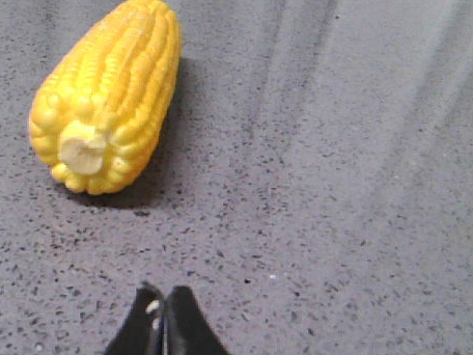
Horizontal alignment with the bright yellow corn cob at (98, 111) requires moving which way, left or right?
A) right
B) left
B
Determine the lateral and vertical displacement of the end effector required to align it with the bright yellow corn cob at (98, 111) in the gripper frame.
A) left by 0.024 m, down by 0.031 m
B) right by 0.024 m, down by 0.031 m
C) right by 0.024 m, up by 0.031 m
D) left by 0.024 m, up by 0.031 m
D
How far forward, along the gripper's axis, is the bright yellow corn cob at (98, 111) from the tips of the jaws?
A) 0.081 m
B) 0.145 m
A
